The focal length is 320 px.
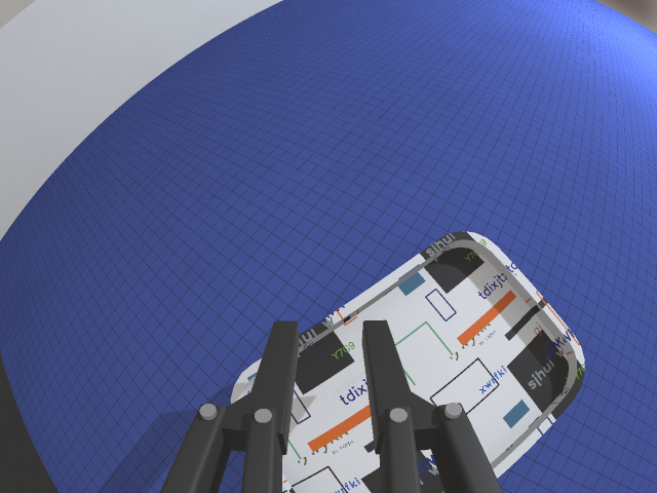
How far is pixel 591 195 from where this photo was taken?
0.16 meters

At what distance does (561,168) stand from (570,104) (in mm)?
95

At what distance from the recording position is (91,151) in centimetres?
25.3

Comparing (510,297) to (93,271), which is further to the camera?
(93,271)

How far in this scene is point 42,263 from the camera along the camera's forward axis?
0.629 feet

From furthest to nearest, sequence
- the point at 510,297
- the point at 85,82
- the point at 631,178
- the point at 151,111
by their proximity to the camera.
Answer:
1. the point at 85,82
2. the point at 151,111
3. the point at 631,178
4. the point at 510,297

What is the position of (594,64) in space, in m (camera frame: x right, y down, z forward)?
(0.312, -0.213, 0.239)

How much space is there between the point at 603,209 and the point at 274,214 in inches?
8.30

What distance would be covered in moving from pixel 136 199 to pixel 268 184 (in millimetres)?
105

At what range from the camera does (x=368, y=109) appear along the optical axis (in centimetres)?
21.6

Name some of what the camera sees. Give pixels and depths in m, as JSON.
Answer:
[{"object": "tray", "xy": [446, 355], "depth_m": 0.128}]

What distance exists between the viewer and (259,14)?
35.6 centimetres

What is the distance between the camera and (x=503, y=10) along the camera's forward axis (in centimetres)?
31.0

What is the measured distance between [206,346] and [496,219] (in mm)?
167

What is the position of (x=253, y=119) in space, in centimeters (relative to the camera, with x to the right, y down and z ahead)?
(-5.8, -9.7, 22.7)

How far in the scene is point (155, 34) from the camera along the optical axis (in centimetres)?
36.0

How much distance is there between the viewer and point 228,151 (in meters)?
0.21

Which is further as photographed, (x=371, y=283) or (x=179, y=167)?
(x=179, y=167)
